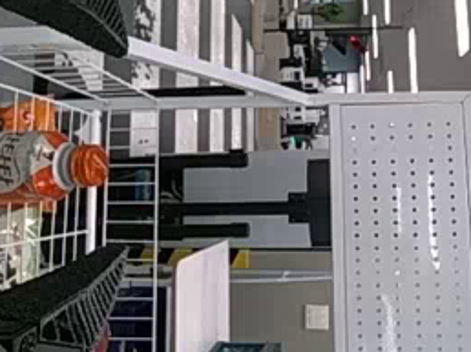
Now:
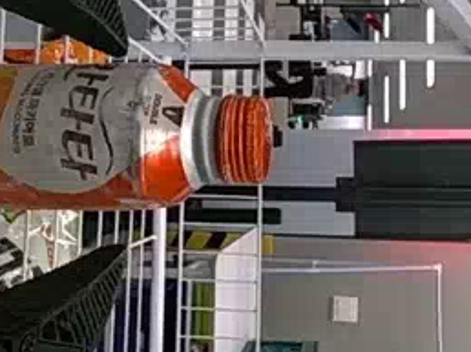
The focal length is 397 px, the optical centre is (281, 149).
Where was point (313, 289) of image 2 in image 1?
[285, 298]
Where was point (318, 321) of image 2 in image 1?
[292, 329]
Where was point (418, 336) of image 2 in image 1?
hidden
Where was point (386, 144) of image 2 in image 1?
hidden
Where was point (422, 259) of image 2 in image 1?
hidden
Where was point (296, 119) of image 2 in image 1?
[289, 139]
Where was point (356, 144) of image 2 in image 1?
[310, 163]
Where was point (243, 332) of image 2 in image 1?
[209, 335]
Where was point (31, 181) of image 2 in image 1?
out of view
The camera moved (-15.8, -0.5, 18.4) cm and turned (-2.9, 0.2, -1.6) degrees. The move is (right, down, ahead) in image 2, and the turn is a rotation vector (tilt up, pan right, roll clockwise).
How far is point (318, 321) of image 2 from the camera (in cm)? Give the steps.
Match in image 1: (292, 329)
Lens distortion: small
With the camera's turn undone = (292, 329) rotated by (2.9, -0.2, 1.6) degrees = (286, 306)
Parallax in x = 286 - 318 = -32 px
Pixels from centre = 286 - 281 = 5 px
Depth = (focal length * move right - pixels from centre * move ahead) / parallax = (397 * (-15.8) - 5 * 18.4) / (-32) = (-6272.6 - 92) / (-32) = -6364.6 / (-32) = 198.9 cm
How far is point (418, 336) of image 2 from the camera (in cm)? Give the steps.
Match in image 1: hidden, so can't triangulate
Depth ~ 187.4 cm
